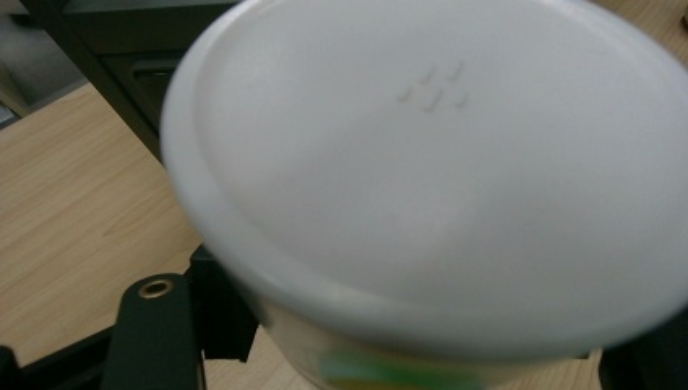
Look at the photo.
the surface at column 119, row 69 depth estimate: 5.8 inches
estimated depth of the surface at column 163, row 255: 8.8 inches
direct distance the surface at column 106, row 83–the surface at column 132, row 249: 4.6 inches
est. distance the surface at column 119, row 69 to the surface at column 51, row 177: 7.1 inches
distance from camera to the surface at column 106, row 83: 6.0 inches
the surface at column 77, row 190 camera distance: 10.1 inches
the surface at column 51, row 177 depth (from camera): 10.4 inches
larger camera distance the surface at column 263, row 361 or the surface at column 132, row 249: the surface at column 132, row 249
